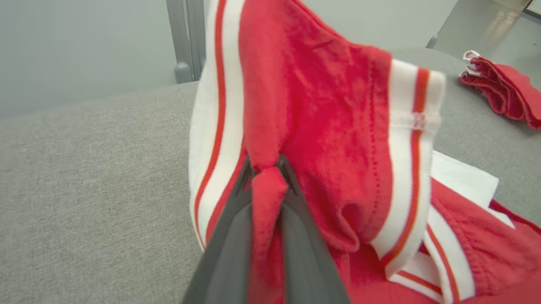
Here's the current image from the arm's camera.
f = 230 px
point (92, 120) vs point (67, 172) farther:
Point (92, 120).
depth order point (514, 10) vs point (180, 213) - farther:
Point (514, 10).
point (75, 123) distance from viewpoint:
23 cm.
